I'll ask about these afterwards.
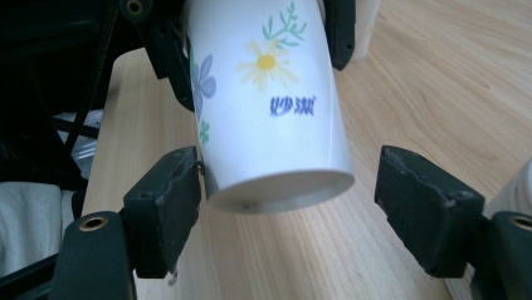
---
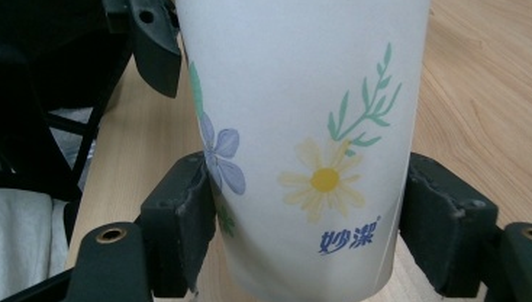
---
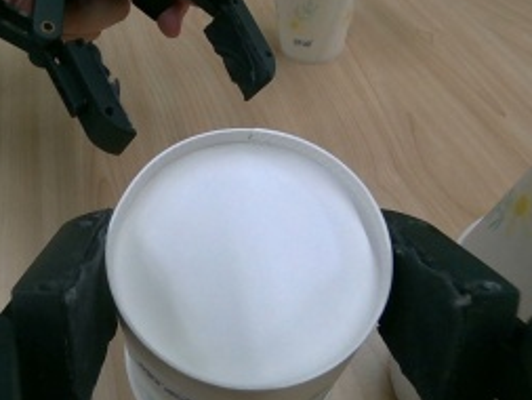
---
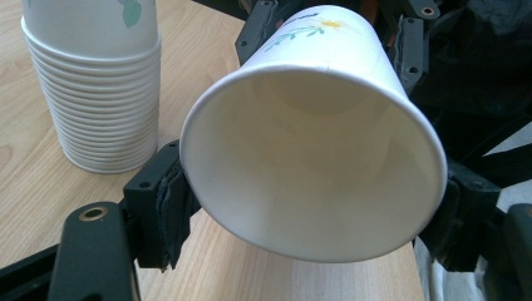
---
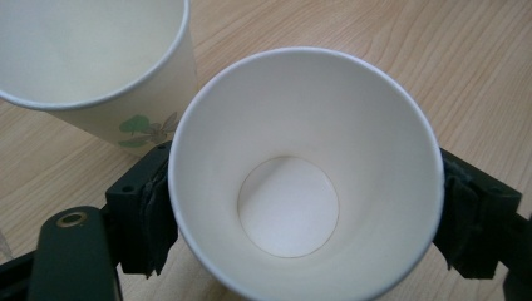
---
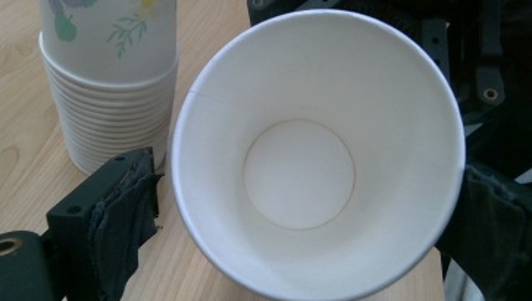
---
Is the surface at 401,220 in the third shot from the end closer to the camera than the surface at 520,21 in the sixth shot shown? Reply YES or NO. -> YES
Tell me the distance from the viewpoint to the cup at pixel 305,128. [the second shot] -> 2.6 inches
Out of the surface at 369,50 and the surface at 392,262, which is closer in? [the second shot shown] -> the surface at 369,50
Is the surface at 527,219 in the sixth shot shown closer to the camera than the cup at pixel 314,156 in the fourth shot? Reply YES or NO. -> YES
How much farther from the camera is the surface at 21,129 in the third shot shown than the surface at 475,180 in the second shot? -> 5.4 inches
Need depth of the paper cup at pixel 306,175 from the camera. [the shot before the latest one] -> 5.4 inches
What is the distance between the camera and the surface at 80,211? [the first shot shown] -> 11.3 inches
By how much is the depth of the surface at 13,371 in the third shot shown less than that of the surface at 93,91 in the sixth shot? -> 4.1 inches
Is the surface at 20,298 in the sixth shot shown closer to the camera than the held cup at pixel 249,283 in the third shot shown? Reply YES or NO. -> YES
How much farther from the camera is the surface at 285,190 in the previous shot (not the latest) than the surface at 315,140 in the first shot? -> 1.8 inches
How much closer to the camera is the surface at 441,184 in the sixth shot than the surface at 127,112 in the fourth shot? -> 3.8 inches
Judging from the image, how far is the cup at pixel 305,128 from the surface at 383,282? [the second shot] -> 2.2 inches
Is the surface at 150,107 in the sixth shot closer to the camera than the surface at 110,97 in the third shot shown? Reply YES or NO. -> NO
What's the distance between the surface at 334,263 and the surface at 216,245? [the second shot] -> 6.2 inches
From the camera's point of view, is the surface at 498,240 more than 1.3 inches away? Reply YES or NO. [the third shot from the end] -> YES
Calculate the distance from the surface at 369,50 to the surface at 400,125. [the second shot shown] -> 0.8 inches
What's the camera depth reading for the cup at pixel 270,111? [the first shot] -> 3.5 inches
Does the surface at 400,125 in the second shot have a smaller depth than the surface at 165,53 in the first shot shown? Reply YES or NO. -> YES
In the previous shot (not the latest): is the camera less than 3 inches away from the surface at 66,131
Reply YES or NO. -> NO
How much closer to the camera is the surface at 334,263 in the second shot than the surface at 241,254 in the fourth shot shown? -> 4.8 inches
